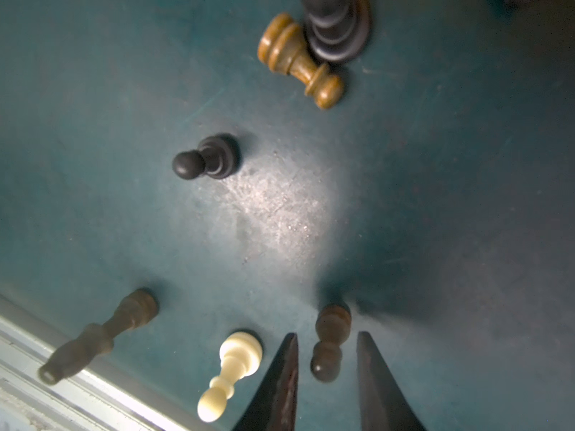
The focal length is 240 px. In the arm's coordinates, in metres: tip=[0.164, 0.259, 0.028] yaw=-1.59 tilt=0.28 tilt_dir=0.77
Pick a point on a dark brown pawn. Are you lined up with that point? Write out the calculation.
Dark brown pawn: pixel (329, 346)
Spot straight below the gripper: (320, 350)
Gap right in the image ≈ 0.003 m
Gap up in the image ≈ -0.001 m
Image right, in the arm's axes = (cos(yaw), sin(yaw)) = (cos(-1.59), sin(-1.59)) = (-0.019, -1.000)
Image up, in the arm's axes = (-sin(yaw), cos(yaw)) = (1.000, -0.019)
Move = gap right × image right + gap up × image up = 0.003 × (-0.019, -1.000) + (-0.001) × (1.000, -0.019) = (-0.001, -0.003) m
Goal = tip + move = (0.164, 0.259) + (-0.001, -0.003) = (0.163, 0.256) m
Length of the move = √((-0.001)² + (-0.003)²) = 0.003 m
Lined up (within 0.02 m)? 0.003 < 0.02, so yes
